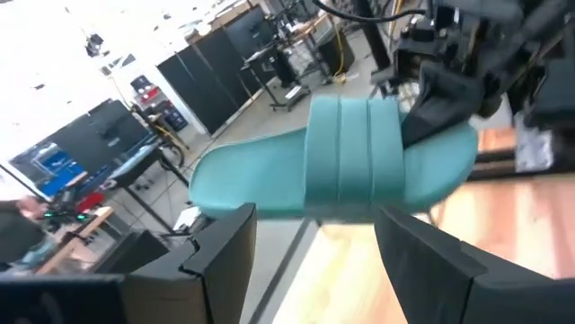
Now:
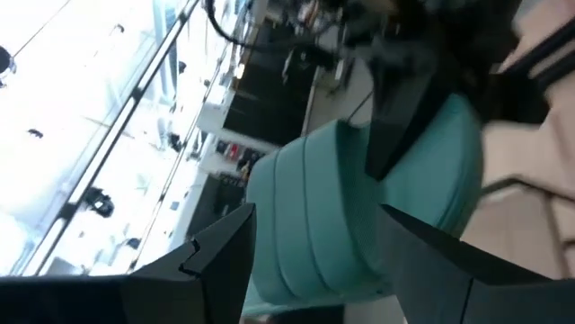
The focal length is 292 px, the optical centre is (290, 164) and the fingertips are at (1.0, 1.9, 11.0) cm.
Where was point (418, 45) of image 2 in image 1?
[473, 83]
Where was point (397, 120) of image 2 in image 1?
[429, 119]
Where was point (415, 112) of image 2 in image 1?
[445, 121]
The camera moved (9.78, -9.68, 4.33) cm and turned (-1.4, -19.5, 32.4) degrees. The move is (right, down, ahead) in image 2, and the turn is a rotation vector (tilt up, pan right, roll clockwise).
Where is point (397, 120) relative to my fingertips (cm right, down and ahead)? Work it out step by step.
Same point in image 1: (429, 119)
Lens distortion: small
With the camera's turn undone = (429, 119) rotated by (1.4, 19.5, -32.4) degrees = (510, -16)
Shift in y = -16 - 120 = -136 px
Pixels from centre = -16 - 164 = -180 px
Depth = (focal length * move down - pixels from centre * move ahead) / shift = (292 * (-9.68) - (-180) * 4.33) / (-136) = (-2826.56 - (-779.4)) / (-136) = -2047.16 / (-136) = 15.1 cm
Right of the camera = (x - centre x) * depth / focal length = (397 - 290) * 15.1 / 292 = 5.5 cm
Down from the camera = (y - centre y) * depth / focal length = (120 - 164) * 15.1 / 292 = -2.3 cm
Offset = (right, down, depth) - fingertips = (5.5, -2.3, 15.1) - (1.0, 1.9, 11.0) = (4.5, -4.2, 4.1) cm
Between the fingers? no
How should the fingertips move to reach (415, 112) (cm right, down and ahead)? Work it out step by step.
Same point in image 1: (445, 121)
Lens distortion: small
With the camera's turn undone = (445, 121) rotated by (1.4, 19.5, -32.4) degrees = (533, -29)
Shift in y = -29 - 112 = -141 px
Pixels from centre = -29 - 164 = -193 px
Depth = (focal length * move down - pixels from centre * move ahead) / shift = (292 * (-9.68) - (-193) * 4.33) / (-141) = (-2826.56 - (-835.69)) / (-141) = -1990.87 / (-141) = 14.1 cm
Right of the camera = (x - centre x) * depth / focal length = (415 - 290) * 14.1 / 292 = 6.0 cm
Down from the camera = (y - centre y) * depth / focal length = (112 - 164) * 14.1 / 292 = -2.5 cm
Offset = (right, down, depth) - fingertips = (6.0, -2.5, 14.1) - (1.0, 1.9, 11.0) = (5.0, -4.4, 3.1) cm
Between the fingers? no
